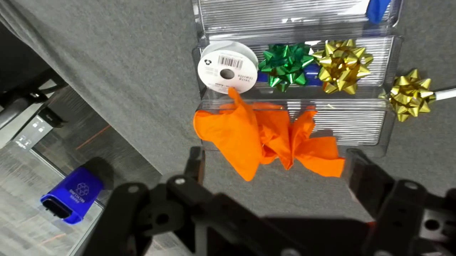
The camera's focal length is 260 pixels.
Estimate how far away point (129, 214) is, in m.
0.092
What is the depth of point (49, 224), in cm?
224.2
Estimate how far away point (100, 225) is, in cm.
8.7
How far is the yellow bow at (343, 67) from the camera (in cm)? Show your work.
Physical size ≈ 6.0 cm
Edge pixels: (343, 41), (343, 90)
Apparent size = 90 − 41 = 49 px
Depth = focal length × physical size / apparent size = 260 × 6.0 / 49 = 31.8 cm
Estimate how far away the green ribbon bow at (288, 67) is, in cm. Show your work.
Physical size ≈ 5.9 cm
Edge pixels: (259, 69), (306, 66)
Apparent size = √((306 − 259)² + (69 − 66)²) = 47 px
Depth = focal length × physical size / apparent size = 260 × 5.9 / 47 = 32.6 cm
